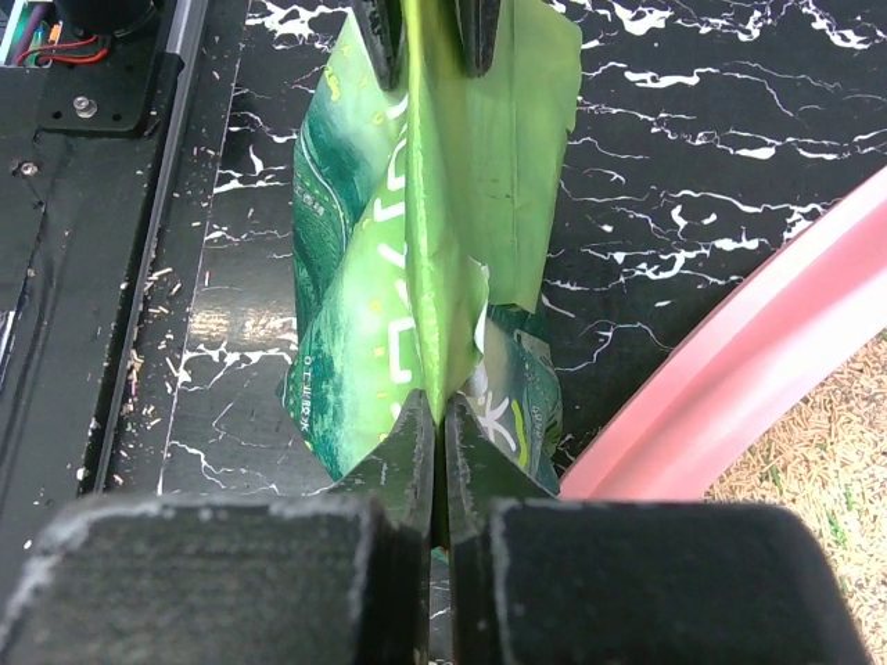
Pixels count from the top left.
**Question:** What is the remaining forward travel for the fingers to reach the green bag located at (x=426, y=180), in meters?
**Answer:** Looks like 0.034m.

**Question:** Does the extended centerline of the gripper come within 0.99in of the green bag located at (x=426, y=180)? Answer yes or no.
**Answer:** No.

